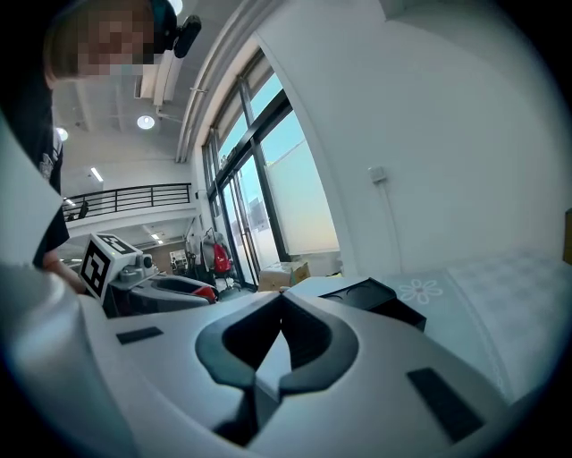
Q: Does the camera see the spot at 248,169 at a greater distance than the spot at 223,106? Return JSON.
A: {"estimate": false}
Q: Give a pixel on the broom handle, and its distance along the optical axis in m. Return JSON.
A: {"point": null, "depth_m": null}
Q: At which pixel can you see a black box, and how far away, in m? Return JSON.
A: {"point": [372, 294], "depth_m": 0.33}
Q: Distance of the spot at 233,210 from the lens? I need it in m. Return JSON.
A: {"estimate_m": 2.56}
